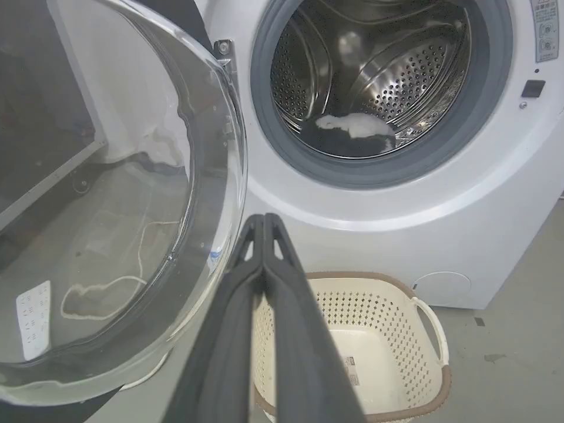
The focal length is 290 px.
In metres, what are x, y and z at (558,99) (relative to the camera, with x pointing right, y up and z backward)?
(0.360, 0.146, -0.368)

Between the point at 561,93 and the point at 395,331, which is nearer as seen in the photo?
the point at 561,93

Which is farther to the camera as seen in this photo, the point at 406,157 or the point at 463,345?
the point at 463,345

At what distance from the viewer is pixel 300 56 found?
69.9 cm

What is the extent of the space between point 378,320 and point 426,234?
0.21 metres

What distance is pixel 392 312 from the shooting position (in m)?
0.56

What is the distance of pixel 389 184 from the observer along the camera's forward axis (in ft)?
1.61

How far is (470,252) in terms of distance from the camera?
53.2cm

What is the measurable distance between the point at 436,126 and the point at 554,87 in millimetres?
149

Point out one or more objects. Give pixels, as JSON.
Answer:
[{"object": "washing machine door", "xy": [70, 205]}]

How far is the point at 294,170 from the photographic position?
49.6 centimetres

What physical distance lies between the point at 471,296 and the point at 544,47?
0.47m

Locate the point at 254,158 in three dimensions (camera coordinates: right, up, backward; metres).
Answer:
(-0.049, 0.089, -0.488)

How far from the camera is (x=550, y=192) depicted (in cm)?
43.8

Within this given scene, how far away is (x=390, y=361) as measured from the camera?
56.4 cm

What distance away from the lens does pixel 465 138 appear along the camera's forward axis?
0.43 meters

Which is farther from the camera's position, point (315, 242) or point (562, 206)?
point (562, 206)

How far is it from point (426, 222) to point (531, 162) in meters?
0.17
